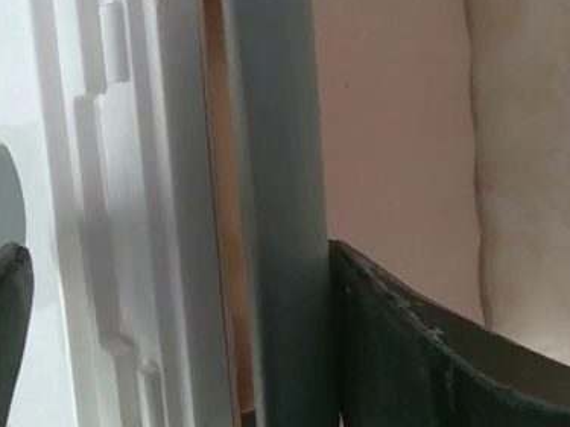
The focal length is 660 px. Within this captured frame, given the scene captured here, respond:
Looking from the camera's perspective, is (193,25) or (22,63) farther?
(22,63)

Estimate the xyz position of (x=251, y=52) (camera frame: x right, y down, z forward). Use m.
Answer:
(-0.006, -0.027, 0.108)

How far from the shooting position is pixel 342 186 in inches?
6.89

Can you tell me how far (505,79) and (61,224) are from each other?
159 millimetres

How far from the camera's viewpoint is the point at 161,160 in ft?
0.392

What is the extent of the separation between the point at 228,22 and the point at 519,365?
6.6 cm

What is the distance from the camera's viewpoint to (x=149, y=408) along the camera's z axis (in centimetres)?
13.3

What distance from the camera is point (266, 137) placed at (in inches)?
4.39

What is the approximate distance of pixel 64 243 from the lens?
14.7cm

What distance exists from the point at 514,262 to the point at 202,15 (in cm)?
16.3

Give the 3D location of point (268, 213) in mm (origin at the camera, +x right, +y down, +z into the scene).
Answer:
(-3, 0, 114)

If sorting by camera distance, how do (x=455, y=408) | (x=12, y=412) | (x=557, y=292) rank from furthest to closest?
(x=557, y=292) > (x=12, y=412) > (x=455, y=408)

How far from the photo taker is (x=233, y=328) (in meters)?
0.134

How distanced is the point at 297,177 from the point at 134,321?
47 millimetres

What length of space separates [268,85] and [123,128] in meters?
0.030

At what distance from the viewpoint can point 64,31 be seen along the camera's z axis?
5.02 inches

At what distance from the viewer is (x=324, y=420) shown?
12.4 centimetres

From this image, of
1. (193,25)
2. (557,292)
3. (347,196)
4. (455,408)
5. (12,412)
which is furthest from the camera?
(557,292)

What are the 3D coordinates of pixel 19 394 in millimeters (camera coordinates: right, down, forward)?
(-82, 56, 197)

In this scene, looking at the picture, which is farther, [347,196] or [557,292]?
[557,292]

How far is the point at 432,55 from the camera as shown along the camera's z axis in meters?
0.211

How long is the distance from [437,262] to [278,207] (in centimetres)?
11.7

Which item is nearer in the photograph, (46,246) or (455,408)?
(455,408)
